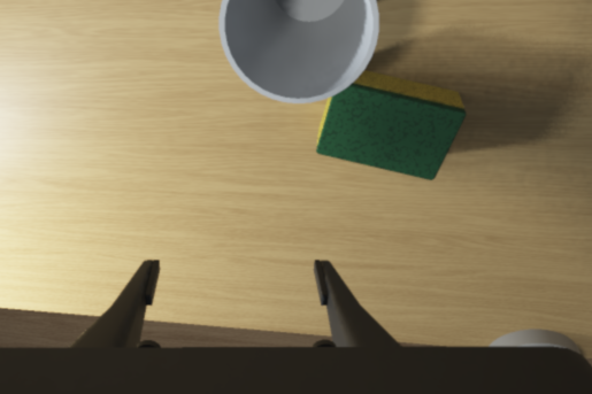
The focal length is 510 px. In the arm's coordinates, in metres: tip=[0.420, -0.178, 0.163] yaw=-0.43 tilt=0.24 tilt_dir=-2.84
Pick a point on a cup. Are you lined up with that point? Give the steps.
Cup: at (299, 20)
Spot straight below the gripper: (302, 13)
Error right in the picture ≈ -0.001 m
Error up in the picture ≈ -0.005 m
Picture right, in the arm's axes = (cos(yaw), sin(yaw)) = (cos(-0.43), sin(-0.43)) = (0.909, -0.417)
Picture up, in the arm's axes = (-sin(yaw), cos(yaw)) = (0.417, 0.909)
Move = error right * picture right + error up * picture up = -0.001 * (0.909, -0.417) + (-0.005) * (0.417, 0.909) = (-0.003, -0.004) m
Target = tip + move = (0.420, -0.178) + (-0.003, -0.004) = (0.417, -0.182) m
Distance to move = sqrt((-0.003)^2 + (-0.004)^2) = 0.005 m
Lined up (within 0.02 m)? 0.005 < 0.02, so yes
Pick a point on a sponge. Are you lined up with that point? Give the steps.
Sponge: at (391, 124)
Spot straight below the gripper: (302, 13)
Error right in the picture ≈ 0.070 m
Error up in the picture ≈ -0.061 m
Picture right, in the arm's axes = (cos(yaw), sin(yaw)) = (cos(-0.43), sin(-0.43)) = (0.909, -0.417)
Picture up, in the arm's axes = (-sin(yaw), cos(yaw)) = (0.417, 0.909)
Move = error right * picture right + error up * picture up = 0.070 * (0.909, -0.417) + (-0.061) * (0.417, 0.909) = (0.038, -0.085) m
Target = tip + move = (0.420, -0.178) + (0.038, -0.085) = (0.458, -0.263) m
Distance to move = sqrt(0.038^2 + (-0.085)^2) = 0.093 m
Lined up (within 0.02 m)? 0.093 >= 0.02, so no
